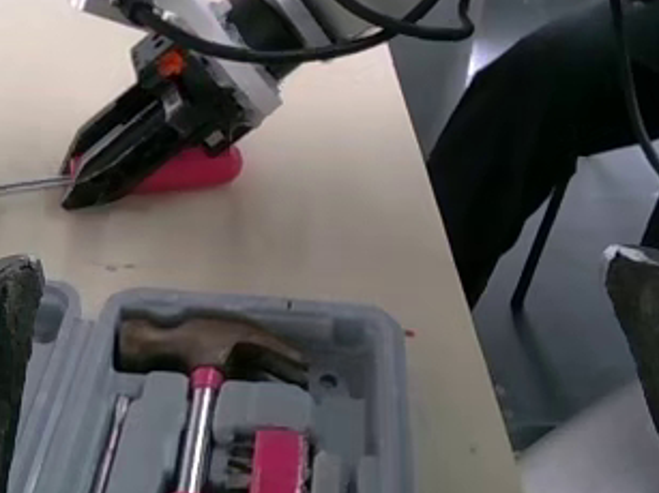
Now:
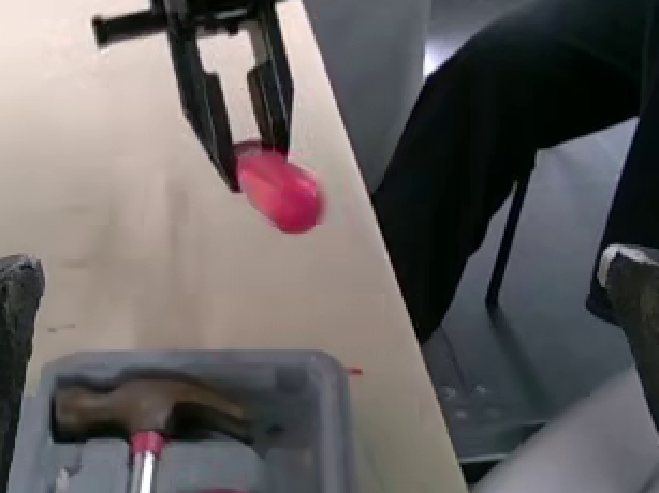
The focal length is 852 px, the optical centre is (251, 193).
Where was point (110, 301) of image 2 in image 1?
[171, 246]
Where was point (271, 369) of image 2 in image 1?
[329, 320]
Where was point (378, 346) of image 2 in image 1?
[432, 312]
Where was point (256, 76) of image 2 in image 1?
moved
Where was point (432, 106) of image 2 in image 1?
[479, 101]
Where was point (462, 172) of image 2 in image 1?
[503, 170]
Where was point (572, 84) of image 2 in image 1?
[622, 92]
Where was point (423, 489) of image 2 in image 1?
[470, 449]
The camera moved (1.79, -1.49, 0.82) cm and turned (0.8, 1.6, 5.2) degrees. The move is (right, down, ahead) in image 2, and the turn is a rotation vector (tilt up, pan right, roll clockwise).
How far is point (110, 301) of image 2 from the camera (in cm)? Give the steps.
Match in image 1: (171, 246)
Lens distortion: small
Corrected for the turn = (171, 246) rotated by (-0.8, -1.6, -5.2) degrees = (153, 266)
Disparity in x = 153 − 110 = 43 px
Pixels from centre = 153 − 251 = -98 px
Depth = (focal length × move right − pixels from centre × move ahead) ÷ disparity = (852 × 1.79 − (-98) × 0.82) ÷ 43 = (1525.08 − (-80.36)) ÷ 43 = 1605.44 ÷ 43 = 37.3 cm
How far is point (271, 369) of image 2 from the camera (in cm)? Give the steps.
Match in image 1: (329, 320)
Lens distortion: small
Corrected for the turn = (329, 320) rotated by (-0.8, -1.6, -5.2) degrees = (317, 325)
Disparity in x = 317 − 271 = 46 px
Pixels from centre = 317 − 251 = 66 px
Depth = (focal length × move right − pixels from centre × move ahead) ÷ disparity = (852 × 1.79 − 66 × 0.82) ÷ 46 = (1525.08 − 54.12) ÷ 46 = 1470.96 ÷ 46 = 32.0 cm
